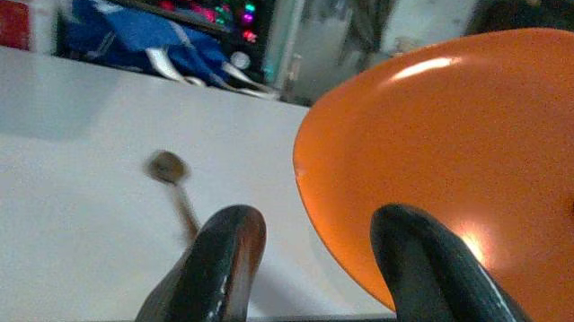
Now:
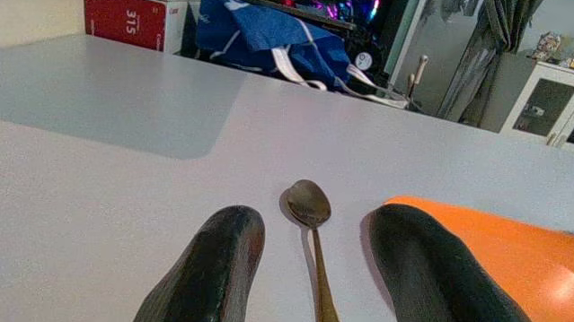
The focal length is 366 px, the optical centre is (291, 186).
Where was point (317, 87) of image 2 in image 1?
[195, 83]
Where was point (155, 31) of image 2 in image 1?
[20, 32]
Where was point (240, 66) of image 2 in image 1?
[116, 65]
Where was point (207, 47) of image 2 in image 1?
[81, 48]
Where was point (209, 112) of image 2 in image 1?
[83, 105]
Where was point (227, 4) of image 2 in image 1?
[99, 6]
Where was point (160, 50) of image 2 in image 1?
[28, 50]
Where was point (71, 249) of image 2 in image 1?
out of view
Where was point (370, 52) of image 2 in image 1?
[246, 52]
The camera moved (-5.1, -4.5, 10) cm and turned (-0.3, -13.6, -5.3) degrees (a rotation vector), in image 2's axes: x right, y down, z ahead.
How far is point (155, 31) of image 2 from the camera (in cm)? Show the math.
In image 1: (20, 32)
Lens distortion: small
Corrected for the turn = (20, 32) rotated by (0.3, 13.6, 5.3) degrees = (149, 31)
Disparity in x = 149 - 155 = -6 px, too small to triangulate
Estimated depth ~ 68.8 cm
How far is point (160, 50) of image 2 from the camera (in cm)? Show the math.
In image 1: (28, 50)
Lens distortion: small
Corrected for the turn = (28, 50) rotated by (0.3, 13.6, 5.3) degrees = (153, 47)
Disparity in x = 153 - 160 = -7 px, too small to triangulate
Estimated depth ~ 70.1 cm
